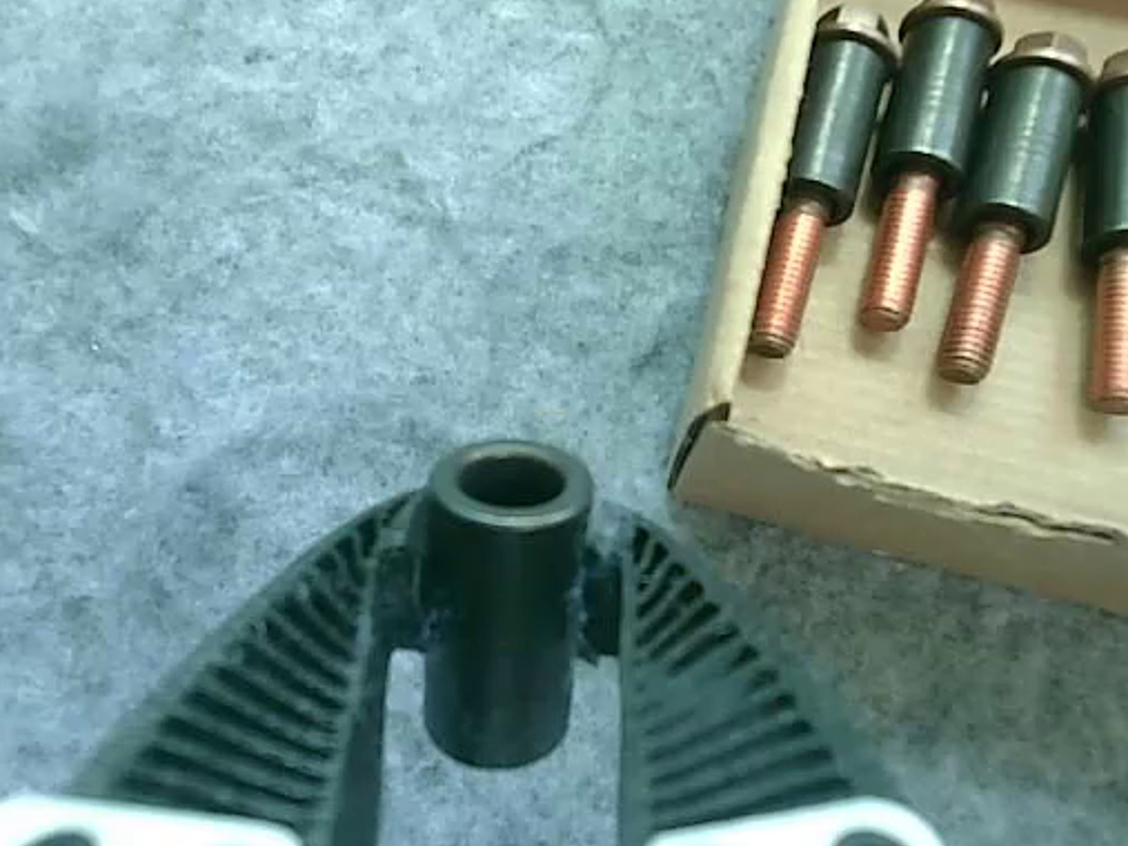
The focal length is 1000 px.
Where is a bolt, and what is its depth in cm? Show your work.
Pixel: (951, 32)
Edges: (880, 146), (964, 168)
Size in the image = √((964 - 880)² + (168 - 146)²) = 87 px
Actual size ≈ 1.6 cm
Depth = focal length · actual size / size in the image = 1000 · 1.6 / 87 = 18.4 cm
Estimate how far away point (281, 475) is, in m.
0.183
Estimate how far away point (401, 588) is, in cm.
11.1
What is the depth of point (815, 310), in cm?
19.6
